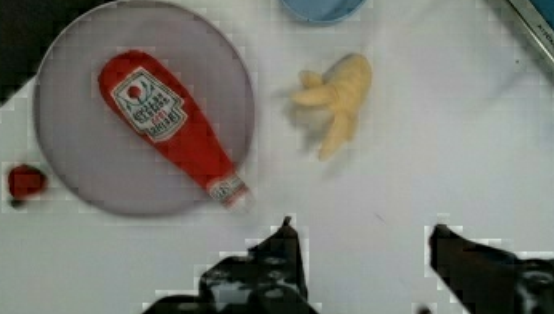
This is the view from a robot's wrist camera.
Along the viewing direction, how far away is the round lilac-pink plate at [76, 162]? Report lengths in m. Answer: From where the picture was taken, the round lilac-pink plate at [76, 162] is about 0.545m away.
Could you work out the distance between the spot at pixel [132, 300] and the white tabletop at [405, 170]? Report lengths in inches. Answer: A straight line from the spot at pixel [132, 300] to the white tabletop at [405, 170] would be 13.4in long.
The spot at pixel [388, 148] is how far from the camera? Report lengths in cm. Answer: The distance from the camera to the spot at pixel [388, 148] is 56.0cm.
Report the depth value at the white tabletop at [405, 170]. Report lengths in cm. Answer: In camera coordinates, the white tabletop at [405, 170] has a depth of 56.0cm.
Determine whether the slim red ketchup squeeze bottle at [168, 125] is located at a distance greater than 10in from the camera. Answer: Yes.
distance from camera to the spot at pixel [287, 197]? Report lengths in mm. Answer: The range from the camera to the spot at pixel [287, 197] is 556mm.
